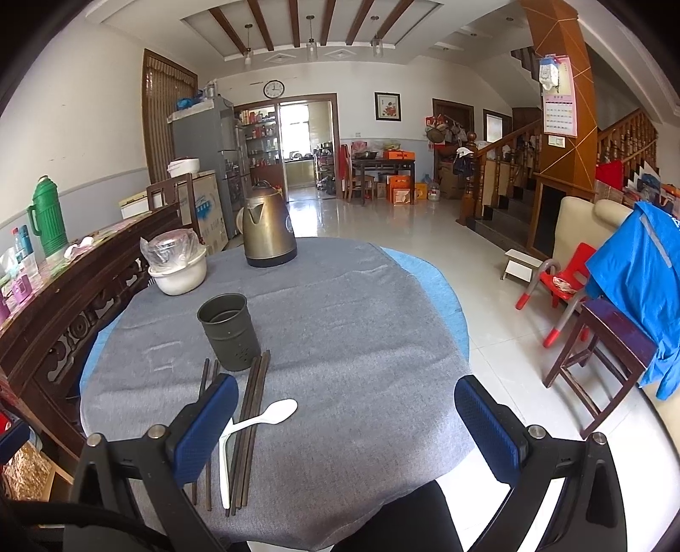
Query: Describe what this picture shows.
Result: Two gripper arms with blue pads reach over a table with a grey cloth, holding chopsticks, white spoons, a dark cup, a metallic kettle and a white bowl, in a home with a staircase and a tiled floor.
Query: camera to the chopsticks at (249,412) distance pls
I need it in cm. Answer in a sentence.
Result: I'd say 31 centimetres.
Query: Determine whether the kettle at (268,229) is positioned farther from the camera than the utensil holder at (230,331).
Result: Yes.
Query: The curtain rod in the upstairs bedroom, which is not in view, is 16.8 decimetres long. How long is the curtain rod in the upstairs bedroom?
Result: 16.8 decimetres
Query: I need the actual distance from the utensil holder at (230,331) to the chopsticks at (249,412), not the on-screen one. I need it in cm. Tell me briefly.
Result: Approximately 12 centimetres.
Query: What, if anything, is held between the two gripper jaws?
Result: Nothing
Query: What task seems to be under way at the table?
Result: Putting utensils into the dark cup
